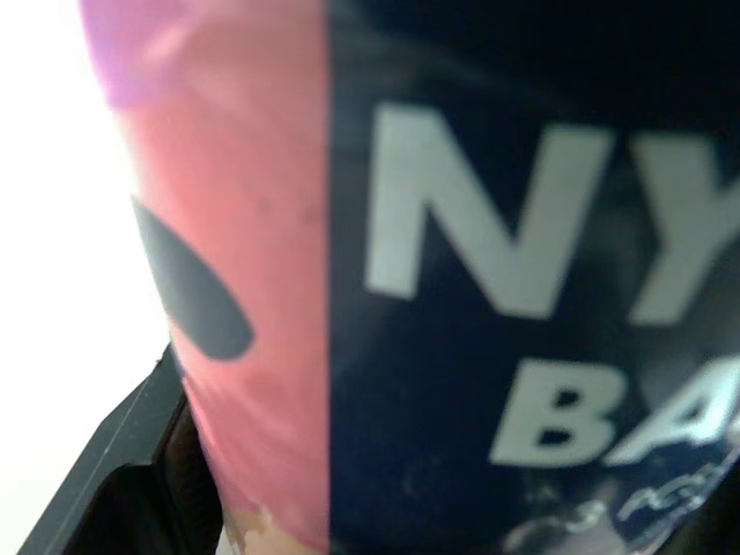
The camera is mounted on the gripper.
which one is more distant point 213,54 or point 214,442 point 214,442
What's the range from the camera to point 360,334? 41 mm
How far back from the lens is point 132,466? 56 mm
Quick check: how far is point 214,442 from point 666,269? 52 mm
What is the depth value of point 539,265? 37 mm
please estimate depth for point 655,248 37 mm
